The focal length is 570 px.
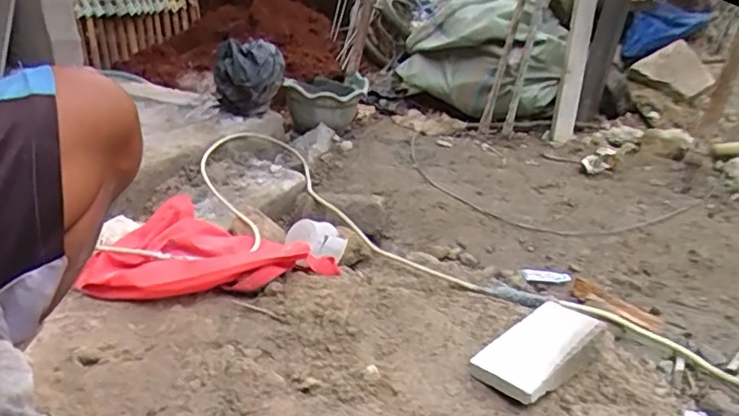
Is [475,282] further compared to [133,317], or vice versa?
[475,282]

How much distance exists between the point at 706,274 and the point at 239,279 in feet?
2.935

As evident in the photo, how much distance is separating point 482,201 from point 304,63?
3.502 feet

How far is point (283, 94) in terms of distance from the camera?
67.44 inches

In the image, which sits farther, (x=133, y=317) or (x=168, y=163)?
(x=168, y=163)

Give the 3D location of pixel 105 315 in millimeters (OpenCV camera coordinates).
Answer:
(-403, 163, 871)

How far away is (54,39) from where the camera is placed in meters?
1.767

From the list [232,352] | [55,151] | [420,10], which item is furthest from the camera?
[420,10]

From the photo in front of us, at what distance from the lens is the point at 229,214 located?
1.203 m

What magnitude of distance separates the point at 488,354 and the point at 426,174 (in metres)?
0.739

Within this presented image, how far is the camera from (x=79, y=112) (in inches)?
18.47

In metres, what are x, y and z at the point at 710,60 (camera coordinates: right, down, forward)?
(0.987, -0.427, 1.654)

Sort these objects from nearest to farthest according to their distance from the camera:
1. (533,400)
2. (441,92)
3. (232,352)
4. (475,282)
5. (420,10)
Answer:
(533,400) → (232,352) → (475,282) → (441,92) → (420,10)

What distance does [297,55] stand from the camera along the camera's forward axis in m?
2.213

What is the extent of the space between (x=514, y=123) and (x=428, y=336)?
1055 millimetres

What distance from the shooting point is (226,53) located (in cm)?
147.5

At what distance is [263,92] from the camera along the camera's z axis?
4.875 ft

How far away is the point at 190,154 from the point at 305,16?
1379mm

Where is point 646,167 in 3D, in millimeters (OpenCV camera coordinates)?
(731, -106, 1509)

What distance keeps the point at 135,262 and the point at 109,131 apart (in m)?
0.490

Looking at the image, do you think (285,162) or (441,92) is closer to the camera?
(285,162)

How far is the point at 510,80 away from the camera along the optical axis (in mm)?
1756

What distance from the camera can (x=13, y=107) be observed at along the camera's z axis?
1.481ft
